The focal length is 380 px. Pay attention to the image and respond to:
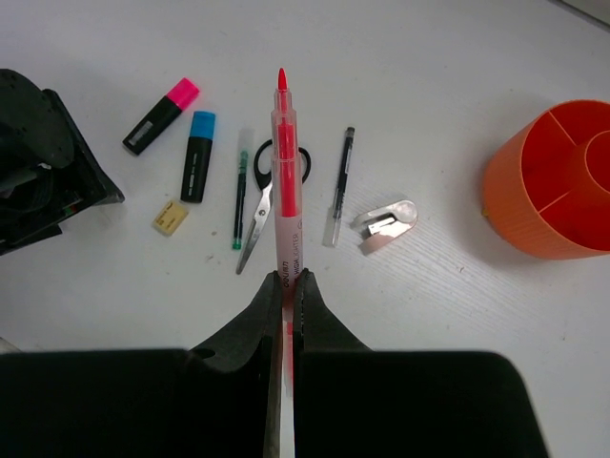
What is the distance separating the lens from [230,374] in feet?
0.137

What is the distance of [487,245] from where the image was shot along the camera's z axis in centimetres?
42.4

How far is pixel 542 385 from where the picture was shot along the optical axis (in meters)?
0.396

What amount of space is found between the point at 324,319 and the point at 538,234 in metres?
0.332

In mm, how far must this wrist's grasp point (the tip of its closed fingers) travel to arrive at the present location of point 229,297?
269

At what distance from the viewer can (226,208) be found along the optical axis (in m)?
0.420

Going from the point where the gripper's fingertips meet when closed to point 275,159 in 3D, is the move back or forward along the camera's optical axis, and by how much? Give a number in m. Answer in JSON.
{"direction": "back", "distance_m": 0.028}

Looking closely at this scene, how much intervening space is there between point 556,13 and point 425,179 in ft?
0.986

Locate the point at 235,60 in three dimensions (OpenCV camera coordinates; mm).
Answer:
(-86, -208, 456)

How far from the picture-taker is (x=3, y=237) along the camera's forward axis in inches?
11.80

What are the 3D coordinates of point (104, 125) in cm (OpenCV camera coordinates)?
(-23.5, -12.3, 43.4)

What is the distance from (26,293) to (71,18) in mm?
334

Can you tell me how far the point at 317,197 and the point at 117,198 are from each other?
0.209 meters

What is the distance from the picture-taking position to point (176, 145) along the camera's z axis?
43.2 cm

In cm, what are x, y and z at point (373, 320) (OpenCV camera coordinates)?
(7.1, 9.5, 40.3)

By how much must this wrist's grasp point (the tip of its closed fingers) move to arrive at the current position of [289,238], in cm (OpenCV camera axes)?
(-0.1, -1.7, -2.0)

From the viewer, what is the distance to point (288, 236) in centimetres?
12.9

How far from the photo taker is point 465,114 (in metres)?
0.455

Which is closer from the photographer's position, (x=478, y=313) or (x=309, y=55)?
(x=478, y=313)

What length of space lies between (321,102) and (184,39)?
0.615 ft

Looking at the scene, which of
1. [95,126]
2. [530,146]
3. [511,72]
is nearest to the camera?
[530,146]

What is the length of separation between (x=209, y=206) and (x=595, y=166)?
0.389m

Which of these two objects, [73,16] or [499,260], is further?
[73,16]

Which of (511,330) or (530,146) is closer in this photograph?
(530,146)

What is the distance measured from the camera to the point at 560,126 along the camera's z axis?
35.3 centimetres

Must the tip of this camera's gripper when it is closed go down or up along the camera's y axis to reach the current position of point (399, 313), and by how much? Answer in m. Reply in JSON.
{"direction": "down", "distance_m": 0.069}

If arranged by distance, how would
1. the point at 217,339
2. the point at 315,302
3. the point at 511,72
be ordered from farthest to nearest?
the point at 511,72 → the point at 315,302 → the point at 217,339
